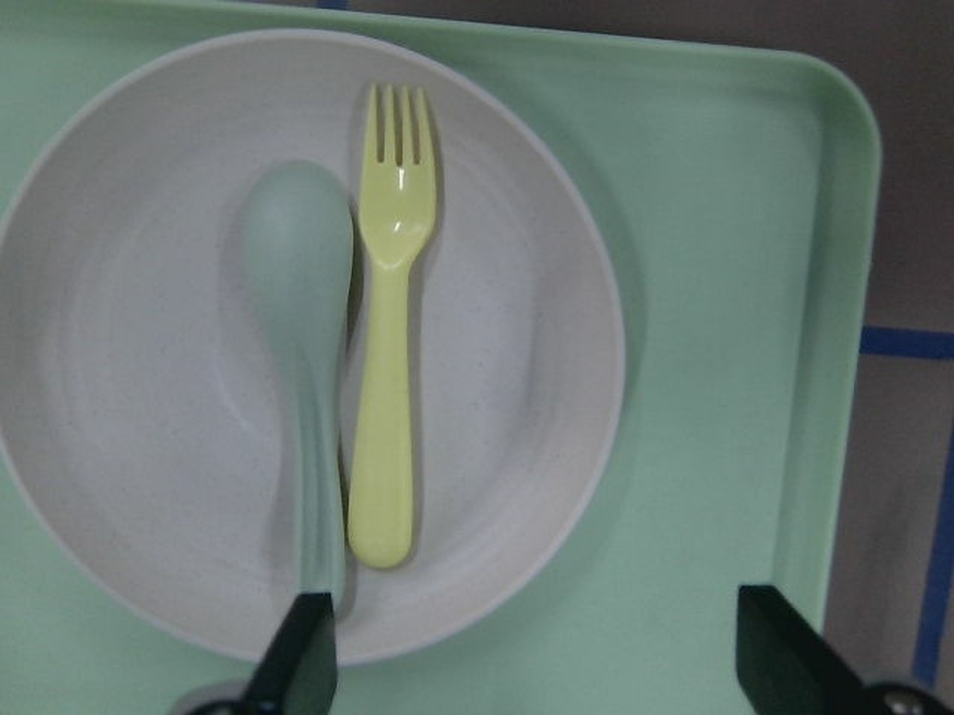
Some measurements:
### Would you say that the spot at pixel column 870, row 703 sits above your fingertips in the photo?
No.

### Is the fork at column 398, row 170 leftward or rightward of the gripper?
Left.

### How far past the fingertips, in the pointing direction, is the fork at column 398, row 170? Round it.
Roughly 8 centimetres.

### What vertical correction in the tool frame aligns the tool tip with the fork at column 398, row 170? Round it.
Up 11 centimetres.

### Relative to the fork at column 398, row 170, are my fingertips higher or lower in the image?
Lower.

